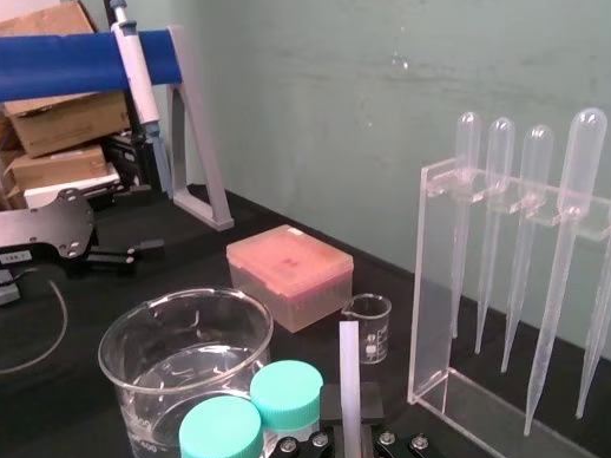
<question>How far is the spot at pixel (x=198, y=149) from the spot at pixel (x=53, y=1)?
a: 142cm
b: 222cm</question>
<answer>b</answer>
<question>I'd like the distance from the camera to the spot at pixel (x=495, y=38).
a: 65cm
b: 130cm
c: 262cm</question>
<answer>a</answer>
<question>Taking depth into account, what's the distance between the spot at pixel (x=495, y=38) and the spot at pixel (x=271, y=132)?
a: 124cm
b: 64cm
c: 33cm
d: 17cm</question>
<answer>b</answer>
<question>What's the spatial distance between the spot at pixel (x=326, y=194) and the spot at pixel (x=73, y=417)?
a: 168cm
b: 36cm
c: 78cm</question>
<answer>c</answer>
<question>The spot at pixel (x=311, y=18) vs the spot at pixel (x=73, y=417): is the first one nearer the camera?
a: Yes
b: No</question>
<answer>b</answer>
